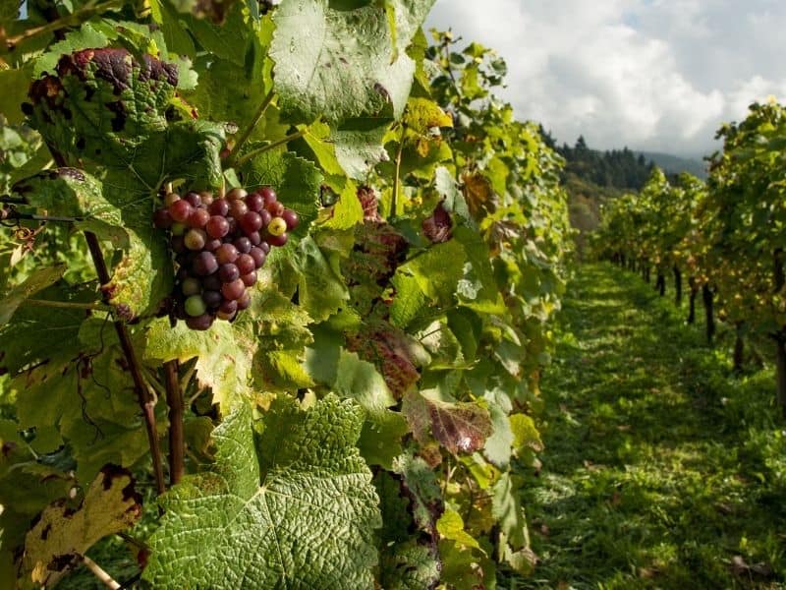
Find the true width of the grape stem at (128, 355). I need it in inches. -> 0.3 inches.
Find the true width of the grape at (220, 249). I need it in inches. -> 3.6 inches.
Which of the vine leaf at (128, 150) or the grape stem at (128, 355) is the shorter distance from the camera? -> The vine leaf.
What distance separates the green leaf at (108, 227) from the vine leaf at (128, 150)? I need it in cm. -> 6.1 centimetres.
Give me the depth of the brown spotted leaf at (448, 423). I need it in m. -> 0.989 metres.
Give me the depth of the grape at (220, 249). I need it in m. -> 0.542 metres.
